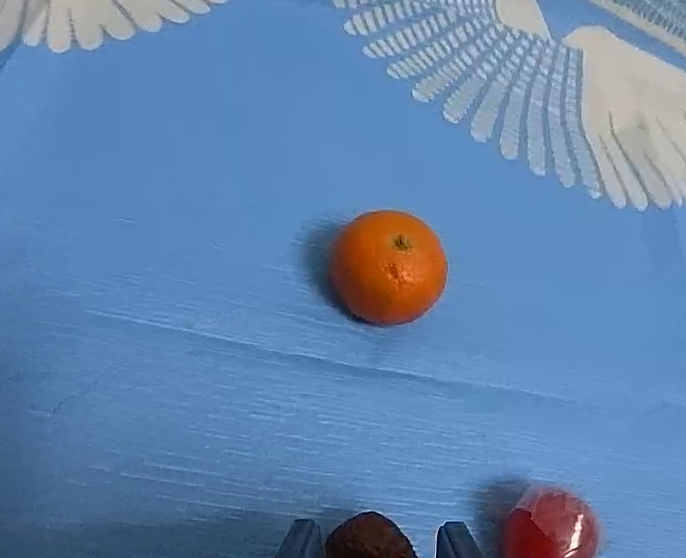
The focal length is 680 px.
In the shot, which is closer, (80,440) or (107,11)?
(80,440)

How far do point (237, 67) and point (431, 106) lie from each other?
0.089 m

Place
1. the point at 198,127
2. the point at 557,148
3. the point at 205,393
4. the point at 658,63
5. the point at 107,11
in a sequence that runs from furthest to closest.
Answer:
the point at 658,63
the point at 557,148
the point at 107,11
the point at 198,127
the point at 205,393

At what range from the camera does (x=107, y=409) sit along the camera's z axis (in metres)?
0.186

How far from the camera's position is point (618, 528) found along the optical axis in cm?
21.4

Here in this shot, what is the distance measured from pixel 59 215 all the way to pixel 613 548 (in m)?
0.222

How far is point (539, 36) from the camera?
1.169 feet

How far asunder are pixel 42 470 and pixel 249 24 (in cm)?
22.2

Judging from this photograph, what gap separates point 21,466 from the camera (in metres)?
0.167

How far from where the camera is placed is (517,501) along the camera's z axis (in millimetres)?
208

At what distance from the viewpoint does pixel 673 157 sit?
1.129ft

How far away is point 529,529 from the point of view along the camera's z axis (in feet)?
0.611

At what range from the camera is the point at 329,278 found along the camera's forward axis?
23.6 centimetres

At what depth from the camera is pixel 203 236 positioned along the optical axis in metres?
0.231

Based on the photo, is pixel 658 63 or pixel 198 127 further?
pixel 658 63

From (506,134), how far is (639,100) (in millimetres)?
110

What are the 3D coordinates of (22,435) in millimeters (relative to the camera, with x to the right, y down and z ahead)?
(-91, 41, 172)

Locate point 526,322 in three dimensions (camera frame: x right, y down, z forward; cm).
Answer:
(7.0, 1.6, 25.2)

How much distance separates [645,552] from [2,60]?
317 mm

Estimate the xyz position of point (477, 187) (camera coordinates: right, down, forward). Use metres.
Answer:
(0.057, -0.040, 0.285)

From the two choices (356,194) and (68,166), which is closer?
(68,166)

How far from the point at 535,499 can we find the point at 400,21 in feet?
0.797

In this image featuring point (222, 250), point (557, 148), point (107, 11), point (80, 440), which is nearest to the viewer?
point (80, 440)
